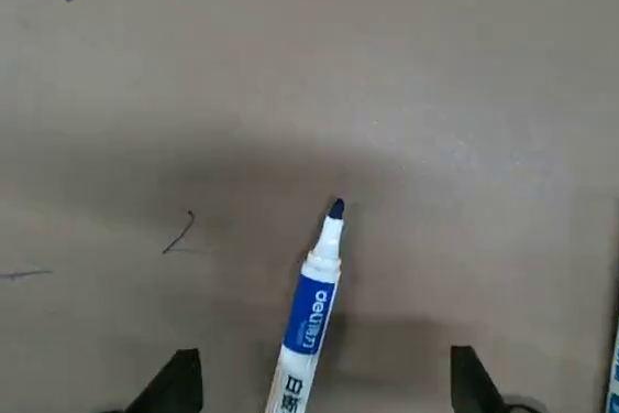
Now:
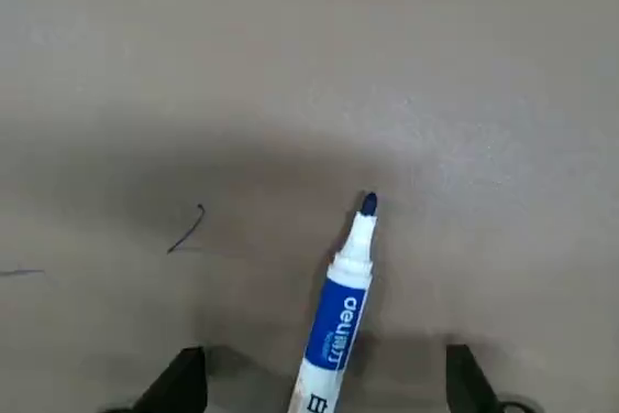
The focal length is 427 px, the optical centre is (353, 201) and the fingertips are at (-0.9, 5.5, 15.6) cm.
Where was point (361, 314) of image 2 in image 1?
[331, 304]
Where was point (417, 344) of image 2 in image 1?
[389, 326]
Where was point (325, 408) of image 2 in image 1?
[302, 387]
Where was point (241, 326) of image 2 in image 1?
[227, 317]
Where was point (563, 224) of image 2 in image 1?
[512, 221]
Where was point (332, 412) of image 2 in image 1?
[309, 391]
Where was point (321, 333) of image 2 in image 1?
[296, 322]
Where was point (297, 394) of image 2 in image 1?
[277, 375]
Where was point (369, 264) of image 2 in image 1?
[338, 261]
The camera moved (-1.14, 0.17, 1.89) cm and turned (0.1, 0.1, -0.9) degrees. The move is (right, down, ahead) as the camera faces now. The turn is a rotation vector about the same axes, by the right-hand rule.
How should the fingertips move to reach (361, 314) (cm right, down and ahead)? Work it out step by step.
Same point in image 1: (331, 304)
Lens distortion: small
Corrected for the turn = (331, 304) rotated by (-0.1, -0.1, 0.9) degrees = (329, 304)
Disparity in x = 329 - 361 = -32 px
Pixels from centre = 329 - 353 = -24 px
Depth = (focal length * move right - pixels from centre * move ahead) / disparity = (427 * (-1.14) - (-24) * 1.89) / (-32) = (-486.78 - (-45.36)) / (-32) = -441.42 / (-32) = 13.8 cm
Right of the camera = (x - centre x) * depth / focal length = (361 - 353) * 13.8 / 427 = 0.3 cm
Down from the camera = (y - centre y) * depth / focal length = (314 - 201) * 13.8 / 427 = 3.7 cm
Offset = (right, down, depth) - fingertips = (0.3, 3.7, 13.8) - (-0.9, 5.5, 15.6) = (1.2, -1.8, -1.8) cm
Between the fingers? no
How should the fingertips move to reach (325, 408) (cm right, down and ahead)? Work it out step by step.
Same point in image 1: (302, 387)
Lens distortion: small
Corrected for the turn = (302, 387) rotated by (-0.1, -0.1, 0.9) degrees = (298, 387)
Disparity in x = 298 - 325 = -27 px
Pixels from centre = 298 - 353 = -55 px
Depth = (focal length * move right - pixels from centre * move ahead) / disparity = (427 * (-1.14) - (-55) * 1.89) / (-27) = (-486.78 - (-103.95)) / (-27) = -382.83 / (-27) = 14.2 cm
Right of the camera = (x - centre x) * depth / focal length = (325 - 353) * 14.2 / 427 = -0.9 cm
Down from the camera = (y - centre y) * depth / focal length = (408 - 201) * 14.2 / 427 = 6.9 cm
Offset = (right, down, depth) - fingertips = (-0.9, 6.9, 14.2) - (-0.9, 5.5, 15.6) = (0.0, 1.4, -1.4) cm
Between the fingers? maybe
